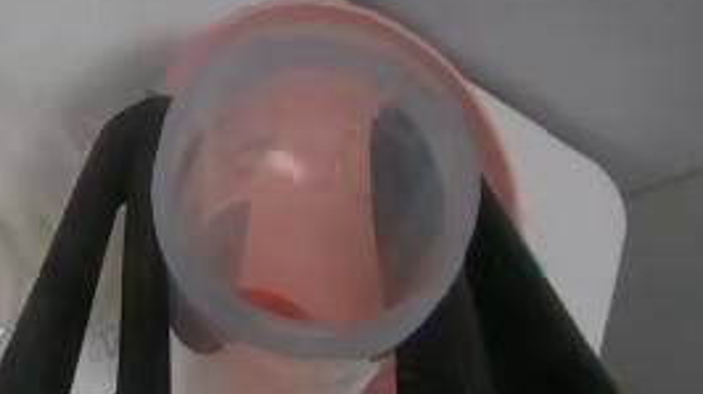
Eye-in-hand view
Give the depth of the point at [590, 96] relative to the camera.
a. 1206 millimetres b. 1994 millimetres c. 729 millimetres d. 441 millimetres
d. 441 millimetres
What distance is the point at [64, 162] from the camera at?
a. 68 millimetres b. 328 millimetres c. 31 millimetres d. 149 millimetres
b. 328 millimetres
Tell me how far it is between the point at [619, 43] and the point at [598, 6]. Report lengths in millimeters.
25 millimetres
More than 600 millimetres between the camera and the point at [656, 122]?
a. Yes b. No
b. No
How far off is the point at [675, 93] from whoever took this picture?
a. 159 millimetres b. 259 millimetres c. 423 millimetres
c. 423 millimetres
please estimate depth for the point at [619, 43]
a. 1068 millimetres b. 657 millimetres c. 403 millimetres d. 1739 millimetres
c. 403 millimetres
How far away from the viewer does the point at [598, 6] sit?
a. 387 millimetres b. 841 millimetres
a. 387 millimetres
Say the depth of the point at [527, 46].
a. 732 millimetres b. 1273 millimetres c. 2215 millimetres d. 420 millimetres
d. 420 millimetres
